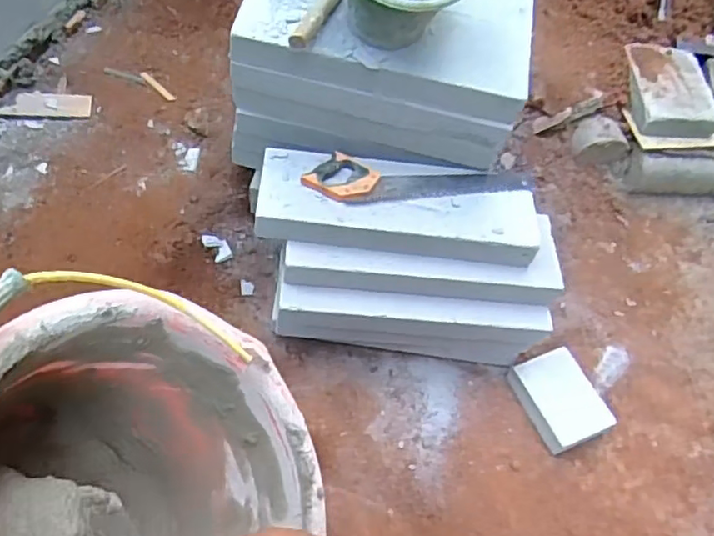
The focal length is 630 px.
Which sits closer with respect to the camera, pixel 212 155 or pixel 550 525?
pixel 550 525

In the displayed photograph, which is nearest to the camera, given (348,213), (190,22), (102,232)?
(348,213)

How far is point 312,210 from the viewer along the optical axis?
4.350 feet

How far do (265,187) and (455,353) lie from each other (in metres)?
0.637

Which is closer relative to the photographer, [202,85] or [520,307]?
[520,307]

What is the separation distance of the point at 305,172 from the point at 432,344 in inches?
21.81

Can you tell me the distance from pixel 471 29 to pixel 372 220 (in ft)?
1.420

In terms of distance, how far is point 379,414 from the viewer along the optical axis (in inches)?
59.91

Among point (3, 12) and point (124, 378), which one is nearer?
point (124, 378)

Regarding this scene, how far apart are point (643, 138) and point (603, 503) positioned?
0.998 metres

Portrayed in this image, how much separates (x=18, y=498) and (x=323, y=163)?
1.061 m

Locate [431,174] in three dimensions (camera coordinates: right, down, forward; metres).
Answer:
(0.161, -0.213, 1.433)

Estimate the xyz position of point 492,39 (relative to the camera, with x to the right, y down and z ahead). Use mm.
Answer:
(269, -465, 1293)

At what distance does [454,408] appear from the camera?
1.560 metres

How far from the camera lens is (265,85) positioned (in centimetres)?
133.4

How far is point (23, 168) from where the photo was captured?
5.164 ft

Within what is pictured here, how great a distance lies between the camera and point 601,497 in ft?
4.960

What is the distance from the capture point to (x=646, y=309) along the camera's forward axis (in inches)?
68.98

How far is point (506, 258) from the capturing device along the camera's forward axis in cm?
137.8

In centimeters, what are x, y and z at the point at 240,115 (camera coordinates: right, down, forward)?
(-27.5, -35.6, 142.3)

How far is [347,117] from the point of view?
1.380 metres

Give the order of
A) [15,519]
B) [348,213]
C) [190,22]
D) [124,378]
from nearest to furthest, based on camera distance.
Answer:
[15,519] → [124,378] → [348,213] → [190,22]

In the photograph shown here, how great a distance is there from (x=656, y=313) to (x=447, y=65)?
3.070 feet
